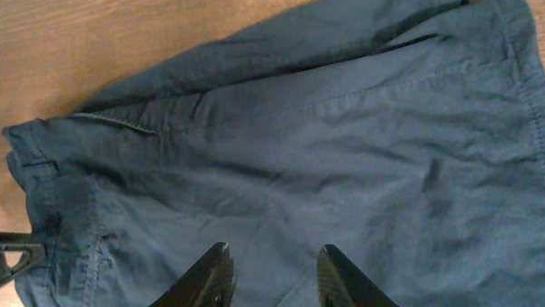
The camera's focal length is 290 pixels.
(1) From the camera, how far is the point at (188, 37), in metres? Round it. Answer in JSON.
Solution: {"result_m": 0.28}
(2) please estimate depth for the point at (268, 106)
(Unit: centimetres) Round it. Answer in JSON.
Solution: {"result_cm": 26}
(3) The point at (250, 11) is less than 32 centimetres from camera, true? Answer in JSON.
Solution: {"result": true}
